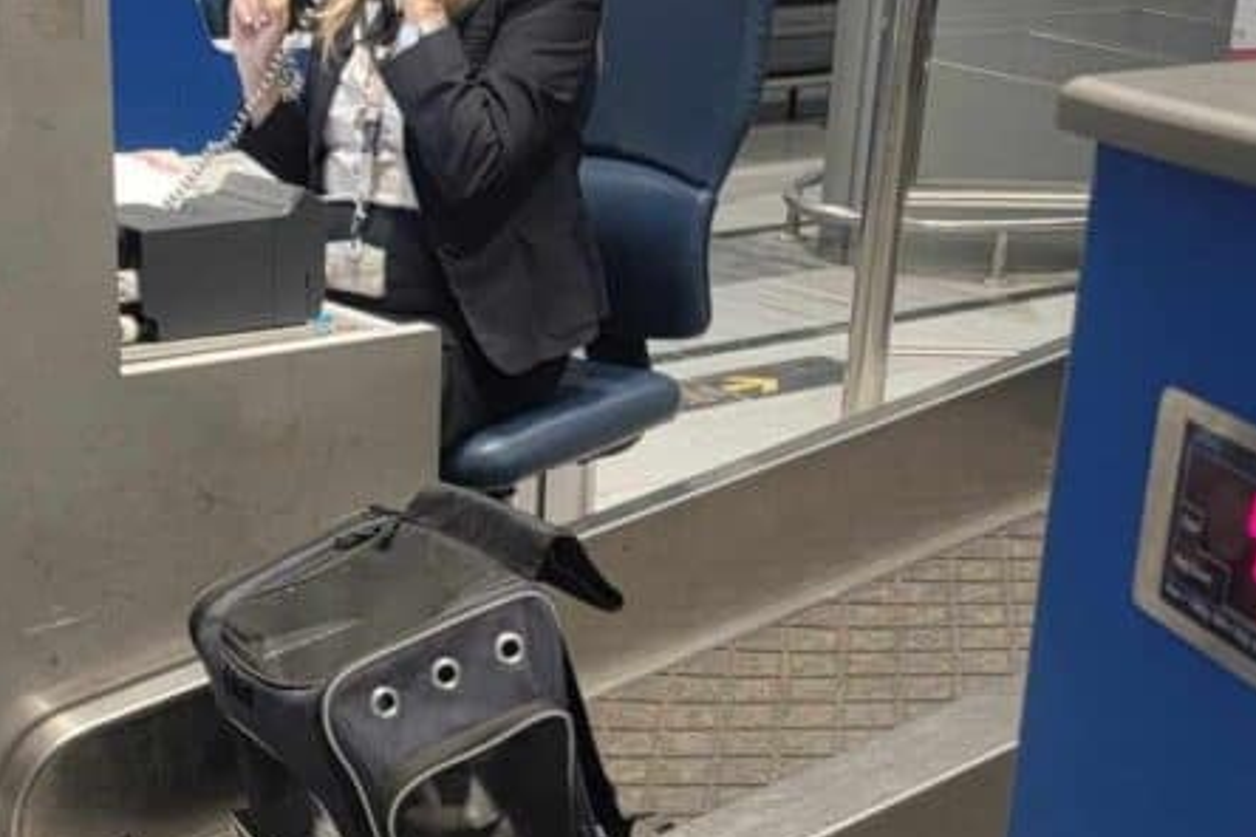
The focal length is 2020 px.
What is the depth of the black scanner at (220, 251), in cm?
225.8
